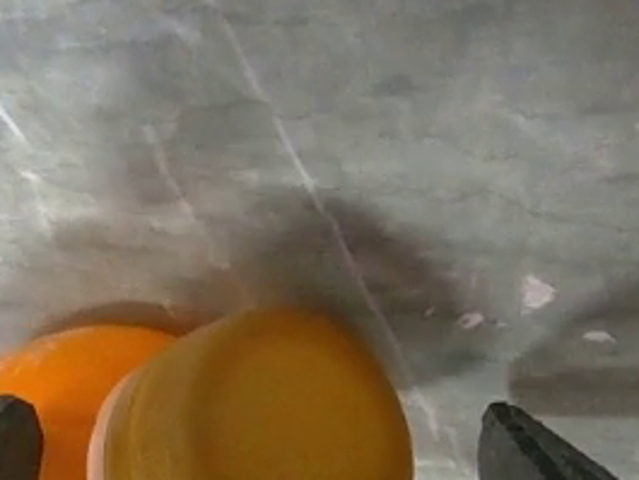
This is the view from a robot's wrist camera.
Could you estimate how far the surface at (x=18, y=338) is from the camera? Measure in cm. From where the picture was taken, the surface at (x=18, y=338) is about 21.4 cm away.
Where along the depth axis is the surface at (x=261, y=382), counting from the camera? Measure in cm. In this image, the depth of the surface at (x=261, y=382) is roughly 13.3 cm.
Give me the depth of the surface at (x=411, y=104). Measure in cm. The z-distance from the camera to the surface at (x=411, y=104) is 11.3 cm.
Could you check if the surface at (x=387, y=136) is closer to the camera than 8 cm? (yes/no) No.
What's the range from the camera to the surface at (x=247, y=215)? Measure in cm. The estimated depth of the surface at (x=247, y=215) from the camera is 14.3 cm.
